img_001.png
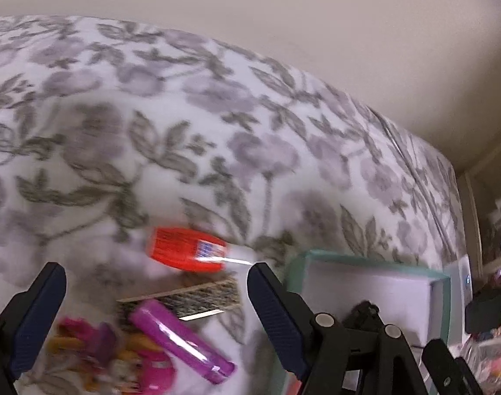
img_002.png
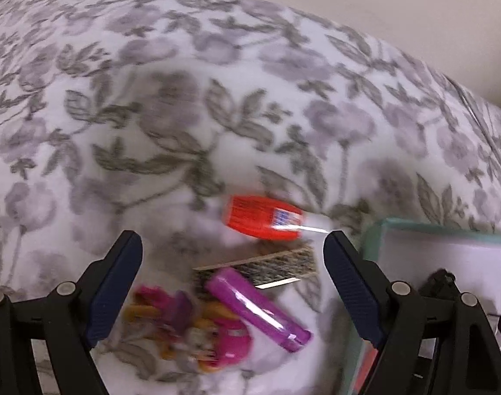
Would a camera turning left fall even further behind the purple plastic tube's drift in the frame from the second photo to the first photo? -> no
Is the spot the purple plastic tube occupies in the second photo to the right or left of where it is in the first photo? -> right
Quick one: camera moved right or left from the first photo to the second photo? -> left
